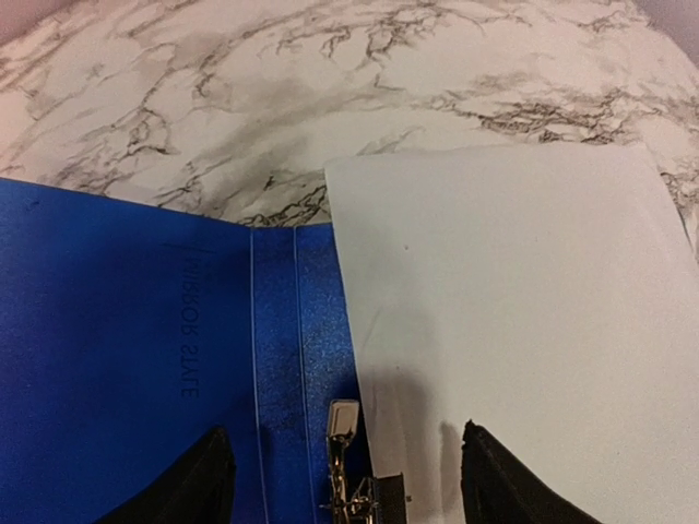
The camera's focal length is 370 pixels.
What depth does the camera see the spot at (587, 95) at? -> 0.204 m
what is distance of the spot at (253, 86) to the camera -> 0.189 m
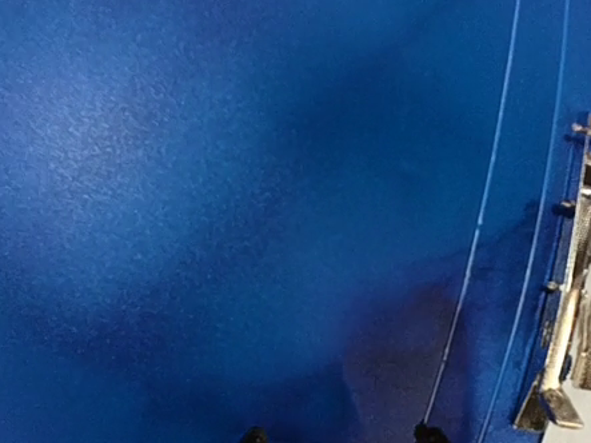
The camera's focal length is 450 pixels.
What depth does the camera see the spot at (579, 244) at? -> 0.110 m
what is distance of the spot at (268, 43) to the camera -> 0.145 m
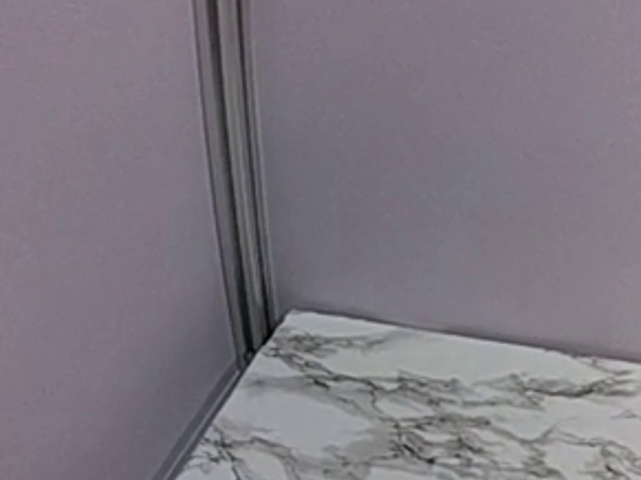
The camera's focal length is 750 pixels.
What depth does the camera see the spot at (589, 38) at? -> 0.463 m
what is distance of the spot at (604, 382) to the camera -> 0.543 m
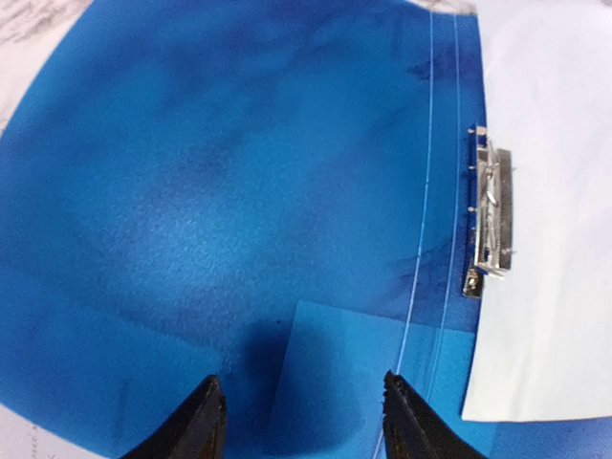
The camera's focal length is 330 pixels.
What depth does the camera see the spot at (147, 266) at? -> 0.136 m
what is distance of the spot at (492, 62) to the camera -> 0.194 m
